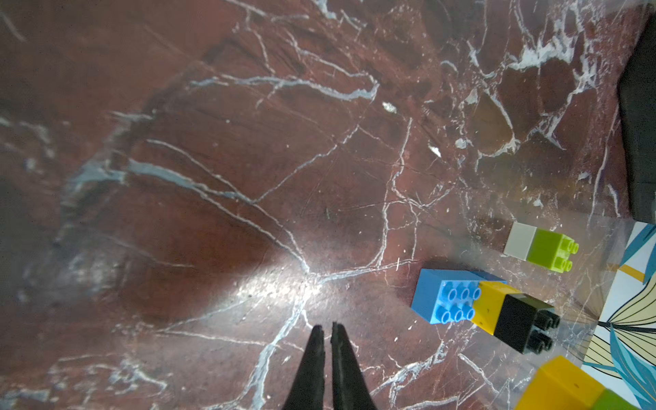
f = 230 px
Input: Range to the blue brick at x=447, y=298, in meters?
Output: I'd say 0.165 meters.
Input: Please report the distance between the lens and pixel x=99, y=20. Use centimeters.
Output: The depth is 7.6 centimeters.
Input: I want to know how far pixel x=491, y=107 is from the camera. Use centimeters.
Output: Roughly 18.1 centimeters from the viewpoint.
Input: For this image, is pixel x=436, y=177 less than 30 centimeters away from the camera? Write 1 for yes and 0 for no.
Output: 1
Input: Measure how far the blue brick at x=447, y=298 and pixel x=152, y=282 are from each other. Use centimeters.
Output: Best guess: 17.7 centimeters.
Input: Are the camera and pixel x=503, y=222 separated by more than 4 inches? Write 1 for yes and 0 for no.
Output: 1
